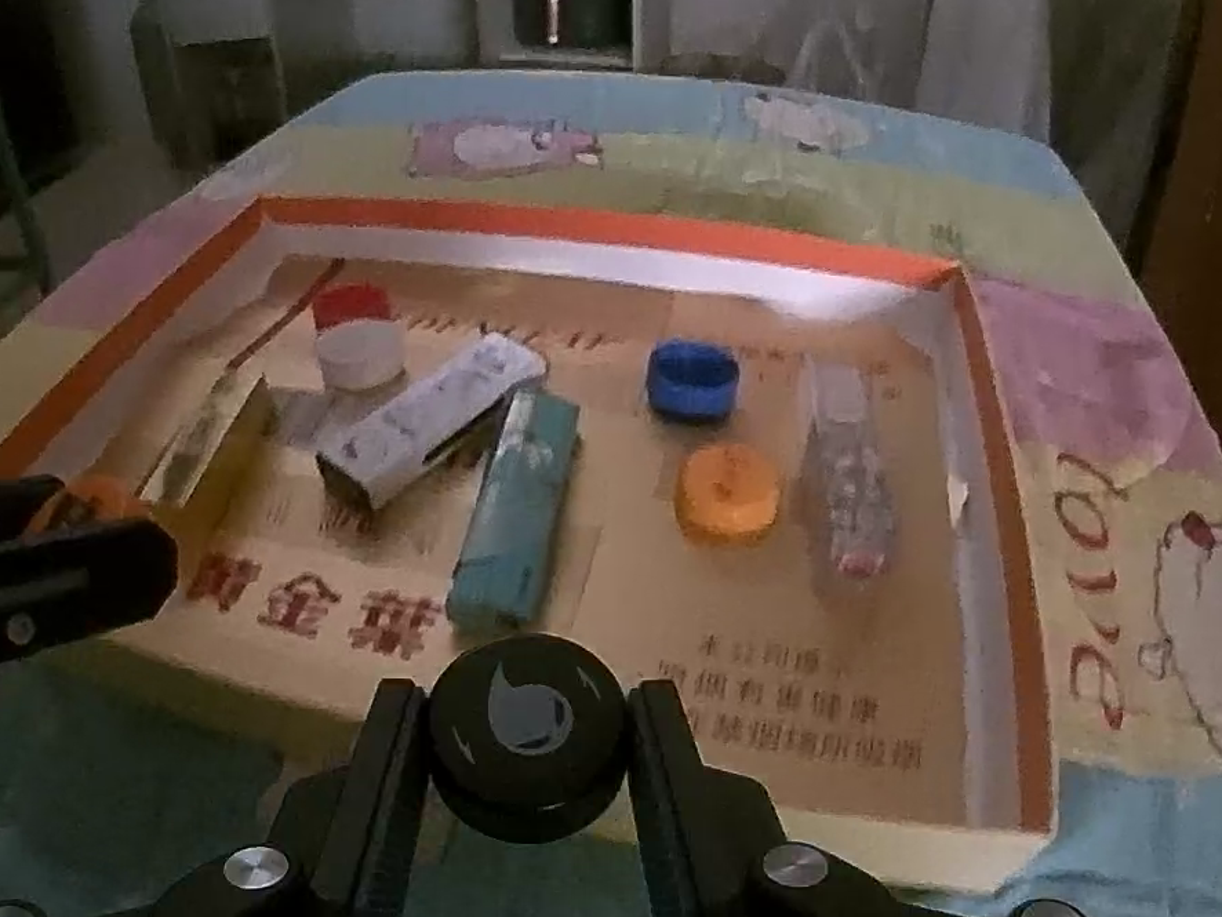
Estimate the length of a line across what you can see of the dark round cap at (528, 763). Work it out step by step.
Physical size: about 3.1 cm
Edge pixels: (524, 634), (531, 841)
Size in the image = sqrt((531 - 524)^2 + (841 - 634)^2) = 207 px
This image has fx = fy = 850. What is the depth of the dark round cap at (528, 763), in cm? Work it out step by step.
Depth = focal length * physical size / size in the image = 850 * 3.1 / 207 = 12.7 cm
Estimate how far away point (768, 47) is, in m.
1.792
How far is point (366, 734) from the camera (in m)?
0.106
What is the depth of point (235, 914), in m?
0.071
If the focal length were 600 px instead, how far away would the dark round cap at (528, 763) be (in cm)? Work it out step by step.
Depth = focal length * physical size / size in the image = 600 * 3.1 / 207 = 9.0 cm
